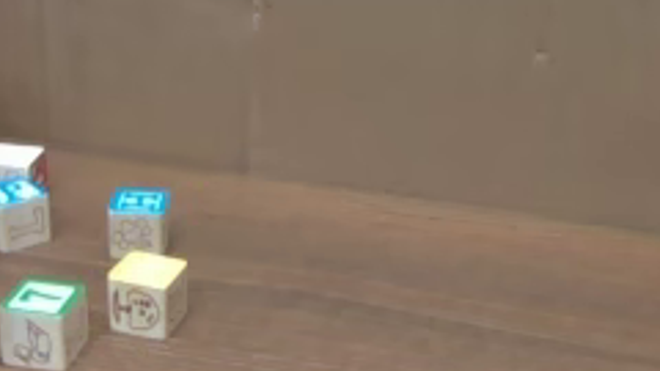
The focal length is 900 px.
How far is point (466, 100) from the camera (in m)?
0.612
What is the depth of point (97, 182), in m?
0.604
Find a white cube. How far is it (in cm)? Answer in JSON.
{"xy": [9, 199], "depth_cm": 49.7}
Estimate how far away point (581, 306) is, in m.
0.527
